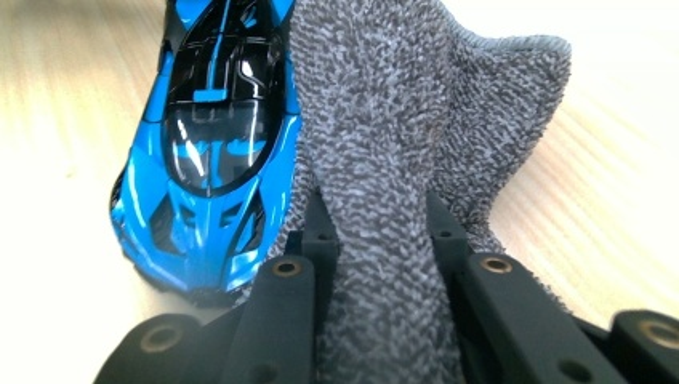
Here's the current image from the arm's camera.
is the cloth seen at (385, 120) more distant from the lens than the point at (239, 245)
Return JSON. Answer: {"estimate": false}
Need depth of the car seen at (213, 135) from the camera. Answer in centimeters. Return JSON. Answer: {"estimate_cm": 11.9}
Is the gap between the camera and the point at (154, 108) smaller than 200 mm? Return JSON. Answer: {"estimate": true}
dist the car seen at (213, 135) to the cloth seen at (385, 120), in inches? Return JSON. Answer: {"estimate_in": 2.6}
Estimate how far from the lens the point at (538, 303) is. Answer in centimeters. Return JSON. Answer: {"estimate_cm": 5.8}
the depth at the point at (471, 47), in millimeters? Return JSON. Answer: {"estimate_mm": 94}
